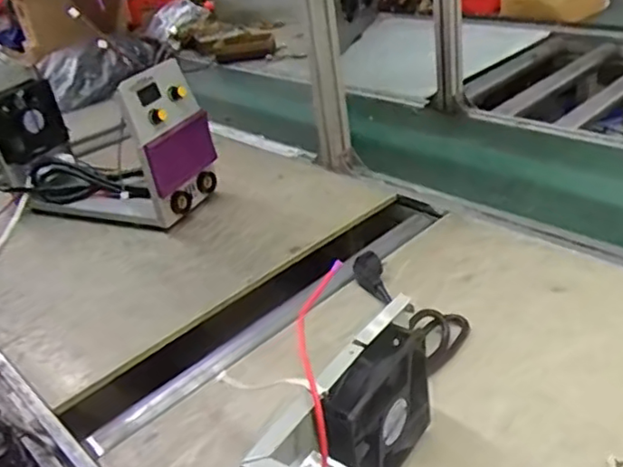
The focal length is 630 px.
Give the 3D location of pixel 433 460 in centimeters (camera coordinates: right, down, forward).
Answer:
(11.3, 21.0, 57.5)

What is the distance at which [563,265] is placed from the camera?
0.82m

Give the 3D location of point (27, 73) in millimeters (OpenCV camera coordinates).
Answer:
(-474, -267, 1079)

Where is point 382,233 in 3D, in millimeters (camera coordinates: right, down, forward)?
(111, -1, 974)

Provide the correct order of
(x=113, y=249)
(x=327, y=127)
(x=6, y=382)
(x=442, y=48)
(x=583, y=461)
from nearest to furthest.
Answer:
(x=583, y=461) → (x=6, y=382) → (x=113, y=249) → (x=327, y=127) → (x=442, y=48)

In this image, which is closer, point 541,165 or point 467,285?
point 467,285

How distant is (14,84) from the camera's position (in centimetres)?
106.6

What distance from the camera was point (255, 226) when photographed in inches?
39.69

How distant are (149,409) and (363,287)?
0.31 metres

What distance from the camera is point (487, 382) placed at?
66.0cm

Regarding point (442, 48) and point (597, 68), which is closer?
point (442, 48)

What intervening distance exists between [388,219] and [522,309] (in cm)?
30.4

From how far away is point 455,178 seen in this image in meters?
1.07

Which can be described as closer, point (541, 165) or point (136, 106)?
point (136, 106)

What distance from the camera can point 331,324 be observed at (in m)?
0.79

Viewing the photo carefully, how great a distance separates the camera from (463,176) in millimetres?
1073

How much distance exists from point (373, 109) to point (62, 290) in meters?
0.76

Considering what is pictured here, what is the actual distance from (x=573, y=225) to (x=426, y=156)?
35.0 centimetres

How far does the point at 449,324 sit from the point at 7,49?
163.8 centimetres

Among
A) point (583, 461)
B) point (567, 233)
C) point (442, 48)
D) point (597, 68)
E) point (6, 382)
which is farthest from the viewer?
point (597, 68)

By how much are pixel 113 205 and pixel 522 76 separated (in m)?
1.08

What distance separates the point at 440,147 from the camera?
120.0 centimetres

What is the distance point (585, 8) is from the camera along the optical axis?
189.2 centimetres
